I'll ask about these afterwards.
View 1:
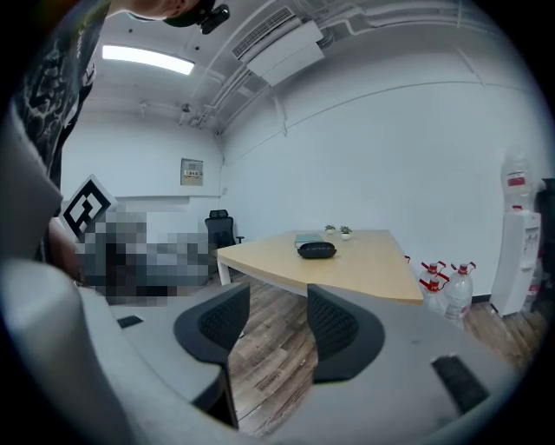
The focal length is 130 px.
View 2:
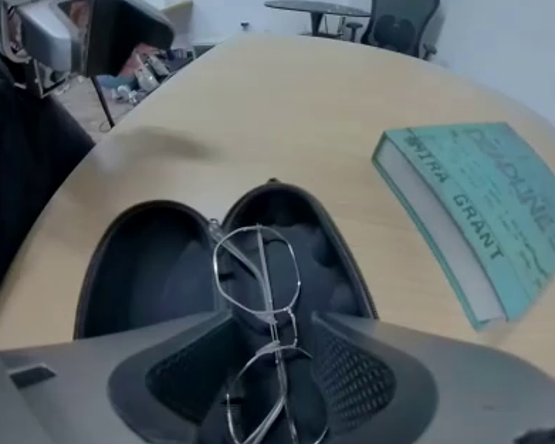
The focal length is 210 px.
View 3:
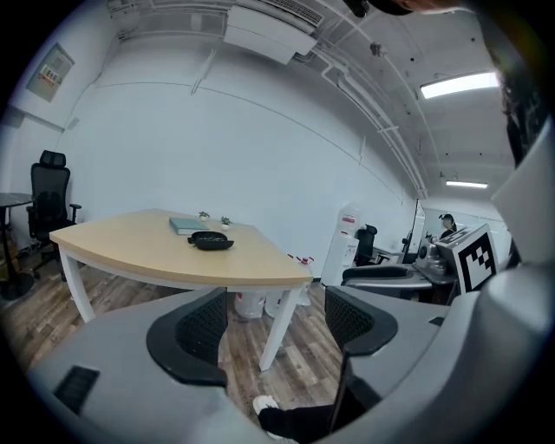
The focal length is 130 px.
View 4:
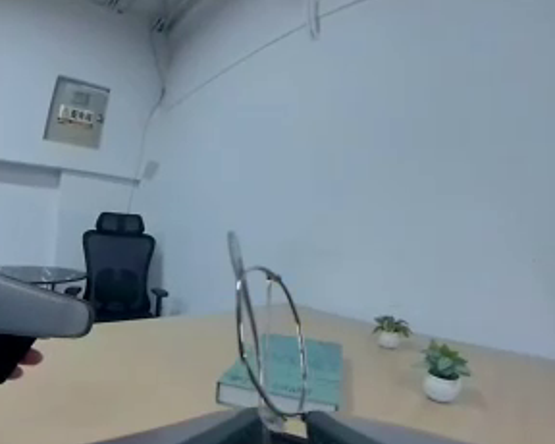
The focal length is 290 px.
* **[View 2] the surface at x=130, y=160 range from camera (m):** 0.2
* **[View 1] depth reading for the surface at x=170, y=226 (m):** 2.0
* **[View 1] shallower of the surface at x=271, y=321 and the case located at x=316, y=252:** case located at x=316, y=252
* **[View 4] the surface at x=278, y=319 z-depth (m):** 0.9
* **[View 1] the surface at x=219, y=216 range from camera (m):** 2.3
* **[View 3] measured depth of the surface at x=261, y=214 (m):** 1.5
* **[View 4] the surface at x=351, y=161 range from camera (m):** 1.1
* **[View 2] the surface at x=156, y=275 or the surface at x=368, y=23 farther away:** surface at x=368, y=23
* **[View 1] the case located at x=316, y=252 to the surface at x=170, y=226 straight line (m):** 2.6
